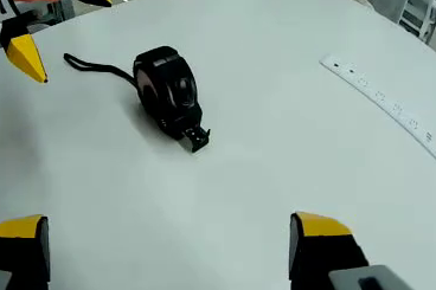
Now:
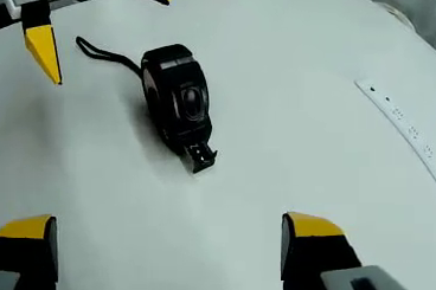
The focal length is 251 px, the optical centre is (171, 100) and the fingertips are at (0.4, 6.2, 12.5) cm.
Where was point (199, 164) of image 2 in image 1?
[197, 143]
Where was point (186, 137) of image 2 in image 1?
[182, 122]
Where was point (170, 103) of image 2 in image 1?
[165, 94]
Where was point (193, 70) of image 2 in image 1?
[181, 64]
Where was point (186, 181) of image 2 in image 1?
[187, 160]
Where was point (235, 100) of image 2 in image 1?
[218, 93]
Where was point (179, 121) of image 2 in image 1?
[175, 108]
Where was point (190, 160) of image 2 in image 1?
[188, 141]
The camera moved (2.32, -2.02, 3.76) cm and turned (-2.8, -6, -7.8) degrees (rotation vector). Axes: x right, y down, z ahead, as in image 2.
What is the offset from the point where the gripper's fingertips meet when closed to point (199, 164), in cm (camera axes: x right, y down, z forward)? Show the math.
Match in image 1: (197, 143)
Lens distortion: small
Without the rotation = (197, 143) rotated by (2.8, 6, 7.8) degrees = (218, 136)
Parallax in y = 136 − 164 = -28 px
Pixels from centre = 136 − 100 = 36 px
Depth = (focal length × move down − pixels from centre × move ahead) / parallax = (251 × (-2.02) − 36 × 3.76) / (-28) = (-507.02 − 135.36) / (-28) = -642.38 / (-28) = 22.9 cm
Right of the camera ≈ 2.7 cm
Down from the camera ≈ 6.0 cm
From the fingertips = (right, down, depth) − fingertips = (2.7, 6.0, 22.9) − (0.4, 6.2, 12.5) = (2.3, -0.2, 10.4) cm
Between the fingers? no
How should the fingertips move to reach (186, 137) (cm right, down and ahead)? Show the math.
Match in image 1: (182, 122)
Lens distortion: small
Without the rotation = (182, 122) rotated by (2.8, 6, 7.8) degrees = (206, 113)
Parallax in y = 113 − 137 = -24 px
Pixels from centre = 113 − 100 = 13 px
Depth = (focal length × move down − pixels from centre × move ahead) / parallax = (251 × (-2.02) − 13 × 3.76) / (-24) = (-507.02 − 48.88) / (-24) = -555.9 / (-24) = 23.2 cm
Right of the camera = (x − centre x) × depth / focal length = (186 − 171) × 23.2 / 251 = 1.4 cm
Down from the camera = (y − centre y) × depth / focal length = (137 − 100) × 23.2 / 251 = 3.4 cm
From the fingertips = (right, down, depth) − fingertips = (1.4, 3.4, 23.2) − (0.4, 6.2, 12.5) = (1.0, -2.8, 10.7) cm
Between the fingers? no
